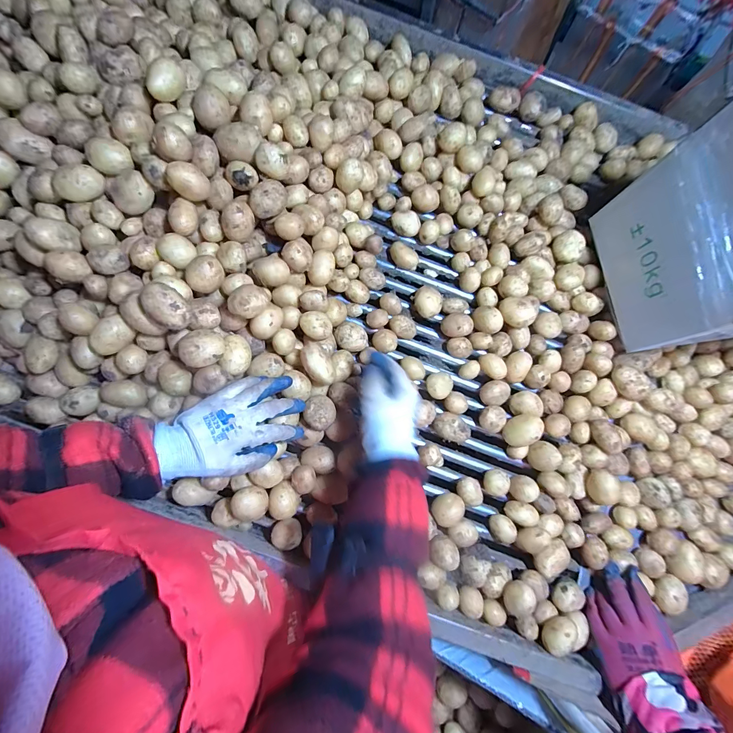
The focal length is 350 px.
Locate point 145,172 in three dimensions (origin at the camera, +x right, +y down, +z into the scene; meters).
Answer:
(-0.283, -0.250, 0.446)

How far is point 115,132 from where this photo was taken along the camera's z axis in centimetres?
46.3

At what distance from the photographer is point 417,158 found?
62.7cm

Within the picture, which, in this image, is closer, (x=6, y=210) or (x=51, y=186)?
(x=51, y=186)

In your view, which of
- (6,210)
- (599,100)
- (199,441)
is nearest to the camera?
(199,441)

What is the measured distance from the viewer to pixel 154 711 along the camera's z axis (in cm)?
16.2

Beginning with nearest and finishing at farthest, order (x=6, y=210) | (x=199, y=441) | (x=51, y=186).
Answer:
1. (x=199, y=441)
2. (x=51, y=186)
3. (x=6, y=210)

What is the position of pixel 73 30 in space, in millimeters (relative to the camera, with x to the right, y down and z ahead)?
(-433, -498, 514)

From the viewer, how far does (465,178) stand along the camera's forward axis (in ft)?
2.084

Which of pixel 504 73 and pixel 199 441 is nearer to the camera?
pixel 199 441

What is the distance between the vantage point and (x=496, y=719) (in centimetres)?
61.0

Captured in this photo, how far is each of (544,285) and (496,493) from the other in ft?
1.138

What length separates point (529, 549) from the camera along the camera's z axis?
19.82 inches

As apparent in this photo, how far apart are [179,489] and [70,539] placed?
279 mm

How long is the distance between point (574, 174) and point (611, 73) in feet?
1.906

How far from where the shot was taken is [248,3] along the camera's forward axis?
61.7 cm

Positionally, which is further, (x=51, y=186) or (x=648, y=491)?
(x=648, y=491)

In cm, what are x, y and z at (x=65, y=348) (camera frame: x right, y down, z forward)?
(-43.8, -2.6, 50.4)

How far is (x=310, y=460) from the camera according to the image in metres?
0.506

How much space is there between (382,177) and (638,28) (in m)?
0.975

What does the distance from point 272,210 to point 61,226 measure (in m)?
0.279

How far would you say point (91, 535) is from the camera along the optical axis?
217 mm

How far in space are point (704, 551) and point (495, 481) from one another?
34.6 cm
